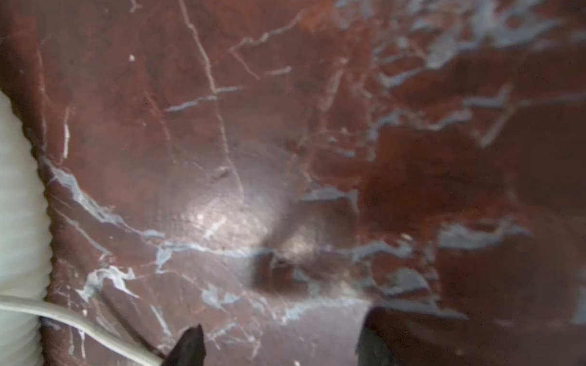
Work out how far pixel (79, 364) is from the camera's viewpoint. Report lengths in centimetres. Use a full sentence.
Pixel (79, 364) is at a depth of 16.9 centimetres.
Estimate the distance between the camera and pixel (529, 339). Report lengths in centimetres. Use a full sentence.
Pixel (529, 339) lies at roughly 8.4 centimetres from the camera.
I need the actual distance from pixel (529, 339) to pixel (219, 57), not the on-screen one. Report lengths in centimetres. Use a full sentence.
The actual distance between pixel (529, 339) and pixel (219, 57) is close to 10.3 centimetres.
So how far is pixel (238, 107) from pixel (509, 186) (centimetres)? Use a full sentence.
The segment joining pixel (238, 107) and pixel (509, 186) has a length of 6.9 centimetres.
